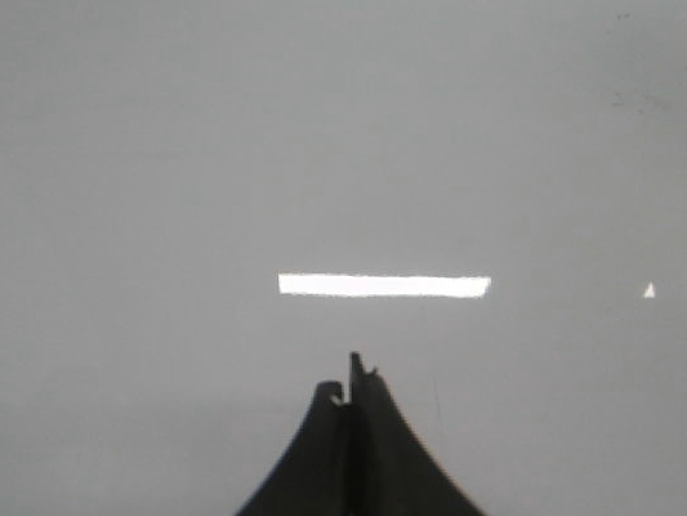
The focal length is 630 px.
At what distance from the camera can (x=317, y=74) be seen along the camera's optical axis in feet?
1.282

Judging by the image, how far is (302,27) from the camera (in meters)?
0.395

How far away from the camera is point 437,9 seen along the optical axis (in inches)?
15.73

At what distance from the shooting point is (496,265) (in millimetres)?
376

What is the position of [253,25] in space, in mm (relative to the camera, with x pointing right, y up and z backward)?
(-56, 144, -394)

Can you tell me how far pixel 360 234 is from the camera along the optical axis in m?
0.376

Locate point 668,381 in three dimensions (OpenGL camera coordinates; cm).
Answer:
(18.7, -7.1, -36.9)

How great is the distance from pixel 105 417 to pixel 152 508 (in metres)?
0.057

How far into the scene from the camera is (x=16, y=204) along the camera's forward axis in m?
0.374

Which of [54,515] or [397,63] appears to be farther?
[397,63]

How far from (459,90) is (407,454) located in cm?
33.8

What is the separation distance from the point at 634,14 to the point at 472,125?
12.8cm

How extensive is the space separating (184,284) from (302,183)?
91mm

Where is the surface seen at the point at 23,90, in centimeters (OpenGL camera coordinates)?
(-19.2, 10.0, -38.4)

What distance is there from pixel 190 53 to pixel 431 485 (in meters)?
0.363

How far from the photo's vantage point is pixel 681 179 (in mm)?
388

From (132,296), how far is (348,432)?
0.302 metres

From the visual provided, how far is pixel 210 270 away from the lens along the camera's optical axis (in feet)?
1.217

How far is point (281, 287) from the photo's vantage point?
37.1cm
